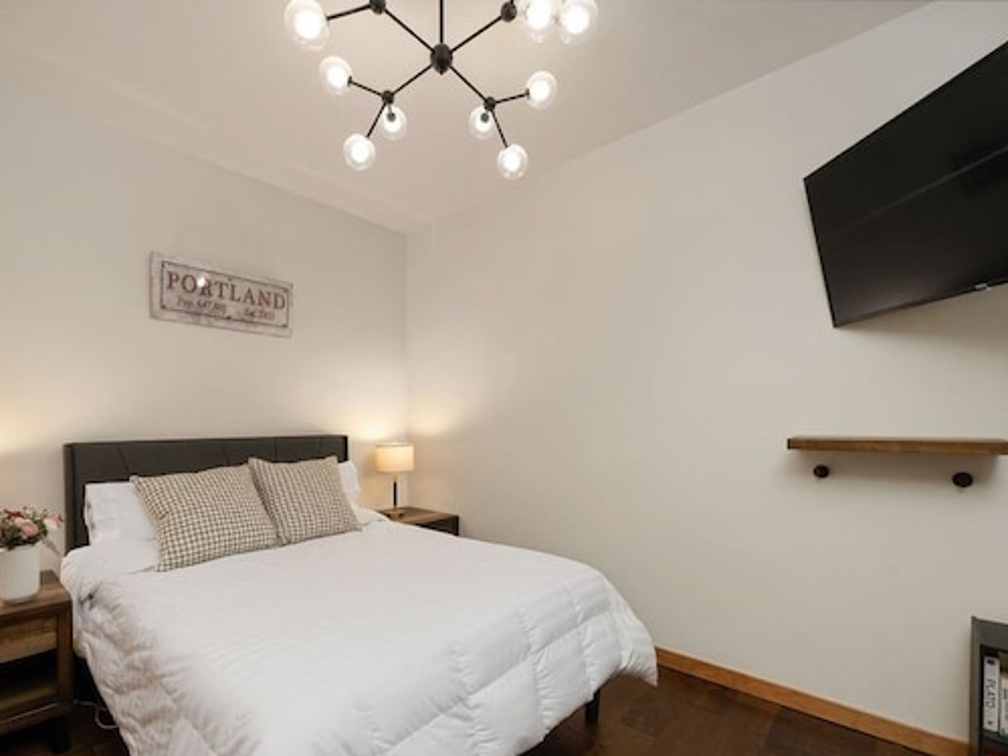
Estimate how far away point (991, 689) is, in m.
1.555
